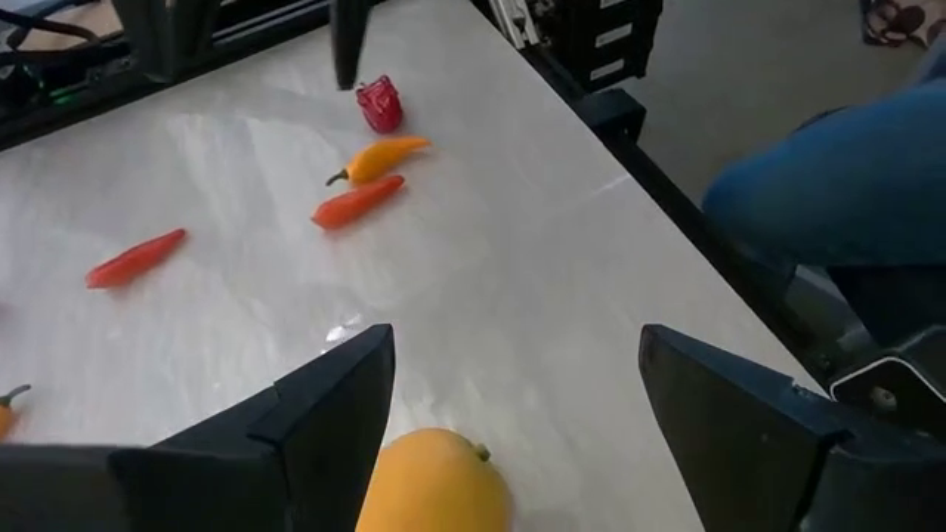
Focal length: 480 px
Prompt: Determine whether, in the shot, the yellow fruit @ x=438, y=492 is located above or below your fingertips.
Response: The yellow fruit @ x=438, y=492 appears below the fingertips in the shot.

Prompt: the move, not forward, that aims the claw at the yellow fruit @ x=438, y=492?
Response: 24 mm left and 72 mm down should do it.

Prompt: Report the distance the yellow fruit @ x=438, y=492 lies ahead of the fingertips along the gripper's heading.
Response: About 31 mm along the axis.

